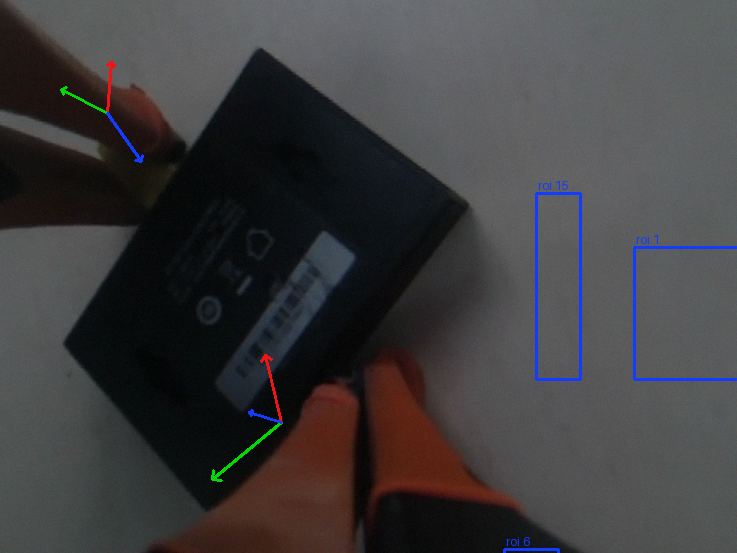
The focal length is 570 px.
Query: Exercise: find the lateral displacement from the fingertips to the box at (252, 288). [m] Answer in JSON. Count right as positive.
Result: {"right_m": -0.022}
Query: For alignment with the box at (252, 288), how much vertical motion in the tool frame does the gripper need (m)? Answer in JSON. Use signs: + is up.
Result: {"up_m": 0.025}
